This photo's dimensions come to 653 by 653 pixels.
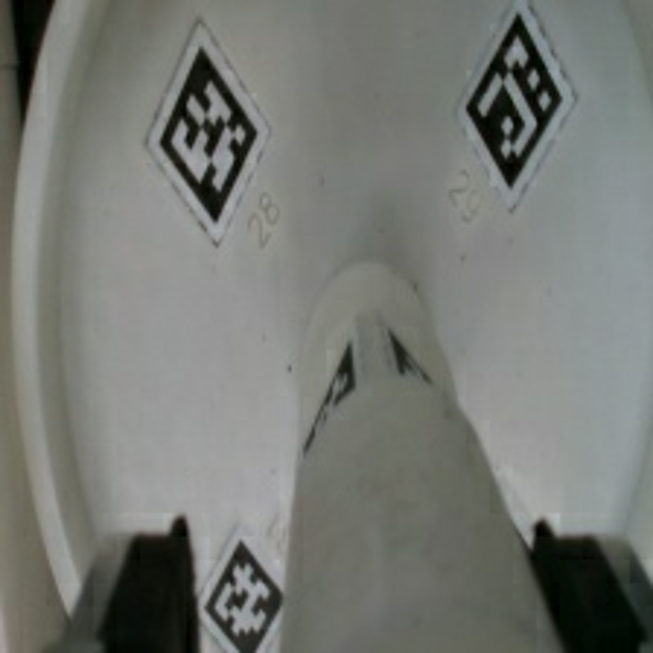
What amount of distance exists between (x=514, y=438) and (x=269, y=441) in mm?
79

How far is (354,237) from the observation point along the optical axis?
0.137 metres

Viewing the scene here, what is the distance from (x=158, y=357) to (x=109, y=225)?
2.6 cm

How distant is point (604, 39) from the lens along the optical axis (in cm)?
12.9

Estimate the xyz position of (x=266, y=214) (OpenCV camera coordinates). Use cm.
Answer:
(-1.9, -1.8, 13.5)

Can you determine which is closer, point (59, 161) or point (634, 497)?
point (59, 161)

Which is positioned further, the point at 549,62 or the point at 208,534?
the point at 208,534

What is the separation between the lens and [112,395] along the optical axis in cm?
14.3

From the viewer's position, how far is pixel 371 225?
0.448 ft

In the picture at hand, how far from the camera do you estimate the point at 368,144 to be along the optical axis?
5.22 inches

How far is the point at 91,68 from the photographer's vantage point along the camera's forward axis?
124 millimetres

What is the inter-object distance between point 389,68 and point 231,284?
0.058 m

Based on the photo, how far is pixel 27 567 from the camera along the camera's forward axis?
133 mm

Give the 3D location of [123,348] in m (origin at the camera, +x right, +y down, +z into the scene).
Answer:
(-0.063, 0.005, 0.141)

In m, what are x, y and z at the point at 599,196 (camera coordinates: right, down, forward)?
(0.079, -0.021, 0.137)

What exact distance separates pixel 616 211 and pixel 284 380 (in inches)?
4.09

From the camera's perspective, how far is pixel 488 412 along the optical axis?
0.148 meters

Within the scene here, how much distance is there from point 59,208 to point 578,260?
0.151 metres

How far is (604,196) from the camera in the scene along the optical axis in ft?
0.449

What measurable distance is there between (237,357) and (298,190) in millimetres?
35

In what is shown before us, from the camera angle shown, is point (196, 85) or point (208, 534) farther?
point (208, 534)
